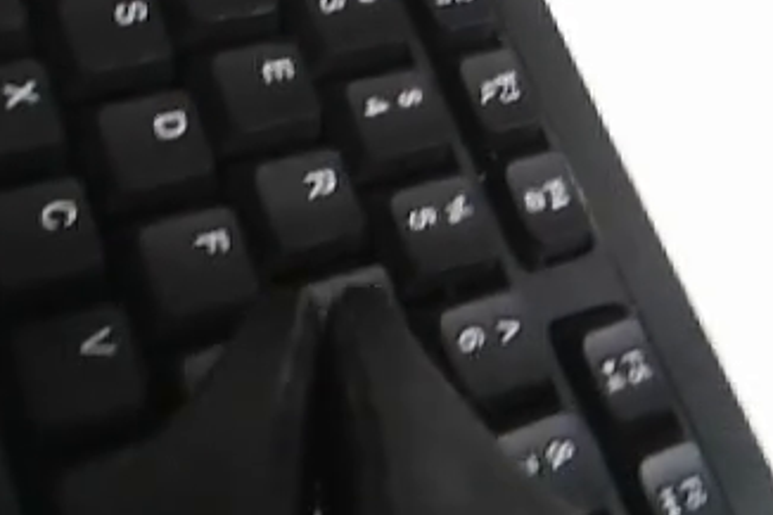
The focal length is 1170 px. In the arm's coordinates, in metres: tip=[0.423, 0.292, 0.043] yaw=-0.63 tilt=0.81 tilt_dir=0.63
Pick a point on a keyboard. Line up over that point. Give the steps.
Keyboard: at (32, 29)
Spot straight below the gripper: (227, 472)
Offset right in the image ≈ -0.031 m
Offset up in the image ≈ 0.061 m
Image right, in the arm's axes = (cos(yaw), sin(yaw)) = (cos(-0.63), sin(-0.63)) = (0.808, -0.589)
Image up, in the arm's axes = (-sin(yaw), cos(yaw)) = (0.589, 0.808)
Move = offset right × image right + offset up × image up = -0.031 × (0.808, -0.589) + 0.061 × (0.589, 0.808) = (0.011, 0.068) m
Goal = tip + move = (0.423, 0.292) + (0.011, 0.068) = (0.434, 0.360) m
Length of the move = √(0.011² + 0.068²) = 0.069 m
Already lined up (within 0.02 m)? 0.069 ≥ 0.02, so no
